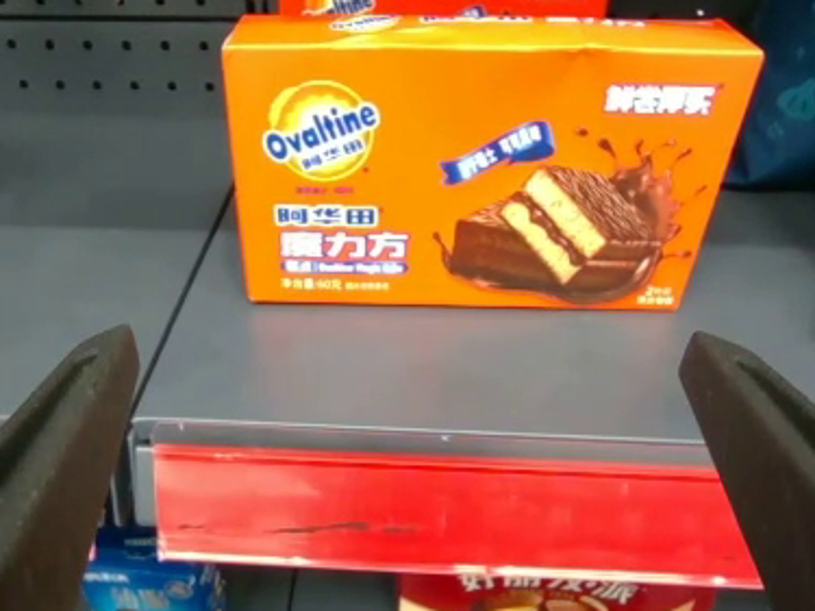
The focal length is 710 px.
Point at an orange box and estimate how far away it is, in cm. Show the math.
Location: (481, 157)
Endpoints: (233, 156), (724, 167)
Size in the image = √((724 - 233)² + (167 - 156)²) = 491 px
Real size ≈ 18.2 cm
Distance from the camera = focal length × real size / size in the image = 710 × 18.2 / 491 = 26.3 cm
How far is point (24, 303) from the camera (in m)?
0.30
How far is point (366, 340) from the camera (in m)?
0.28
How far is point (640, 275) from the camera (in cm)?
29.7
